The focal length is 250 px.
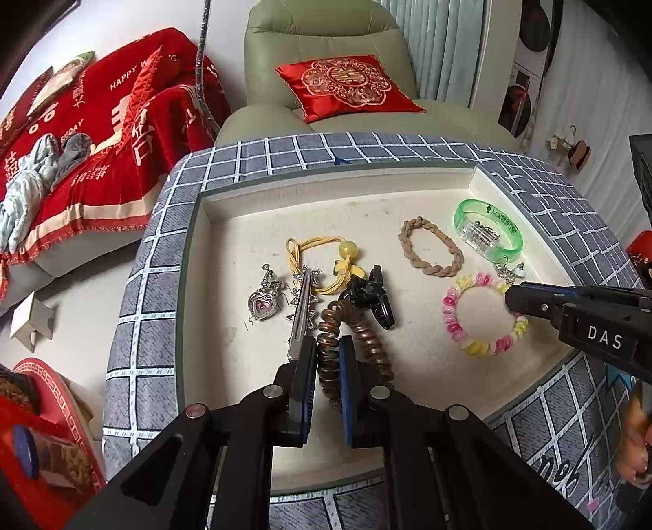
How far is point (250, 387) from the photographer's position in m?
0.127

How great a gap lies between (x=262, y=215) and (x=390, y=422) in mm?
192

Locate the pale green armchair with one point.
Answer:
(326, 36)

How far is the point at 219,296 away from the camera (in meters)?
0.161

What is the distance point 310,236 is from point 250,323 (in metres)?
0.083

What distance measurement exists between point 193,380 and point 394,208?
0.677ft

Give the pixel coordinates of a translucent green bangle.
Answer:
(489, 232)

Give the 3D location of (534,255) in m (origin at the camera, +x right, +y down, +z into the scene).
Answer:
(0.197, -0.023, 0.180)

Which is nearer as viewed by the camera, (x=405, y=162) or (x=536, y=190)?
(x=405, y=162)

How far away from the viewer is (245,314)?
15.3cm

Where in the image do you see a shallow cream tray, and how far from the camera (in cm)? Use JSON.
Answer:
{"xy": [253, 212], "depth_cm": 21.1}

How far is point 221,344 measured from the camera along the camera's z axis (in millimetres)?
141

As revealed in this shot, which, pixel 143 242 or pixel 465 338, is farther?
pixel 143 242

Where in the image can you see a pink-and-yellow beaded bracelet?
(484, 314)

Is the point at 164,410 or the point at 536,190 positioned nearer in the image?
the point at 164,410

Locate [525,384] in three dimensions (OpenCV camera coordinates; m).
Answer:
(0.135, 0.072, 0.123)

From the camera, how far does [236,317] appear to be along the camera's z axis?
152 millimetres

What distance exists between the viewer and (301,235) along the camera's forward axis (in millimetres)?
196

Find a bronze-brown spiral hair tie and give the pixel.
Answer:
(329,346)

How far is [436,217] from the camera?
0.704 ft

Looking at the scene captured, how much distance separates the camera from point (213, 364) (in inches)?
5.20

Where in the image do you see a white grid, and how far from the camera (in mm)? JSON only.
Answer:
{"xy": [138, 294], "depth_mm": 158}

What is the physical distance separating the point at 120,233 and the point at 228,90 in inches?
38.04
